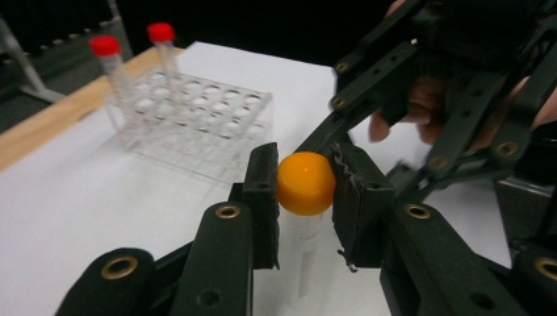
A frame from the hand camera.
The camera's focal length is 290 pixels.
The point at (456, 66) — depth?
0.136 metres
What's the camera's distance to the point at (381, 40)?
0.157 metres
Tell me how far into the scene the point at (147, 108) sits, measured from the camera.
0.277 metres
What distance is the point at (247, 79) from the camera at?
0.454 metres
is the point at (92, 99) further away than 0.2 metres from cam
Yes
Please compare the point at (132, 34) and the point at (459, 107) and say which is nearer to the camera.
The point at (459, 107)
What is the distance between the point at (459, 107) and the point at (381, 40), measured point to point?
0.061 metres
